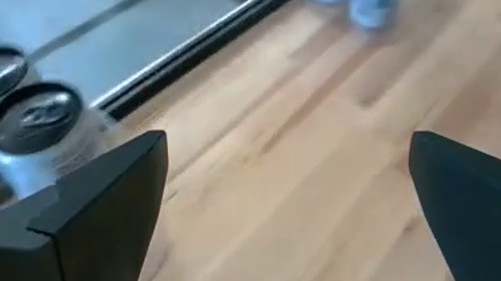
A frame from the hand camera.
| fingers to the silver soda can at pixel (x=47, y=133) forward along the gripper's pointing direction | 12 cm |
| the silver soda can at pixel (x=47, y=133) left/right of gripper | Left |
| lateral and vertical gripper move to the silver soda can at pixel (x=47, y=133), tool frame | 13 cm to the left and 6 cm down |
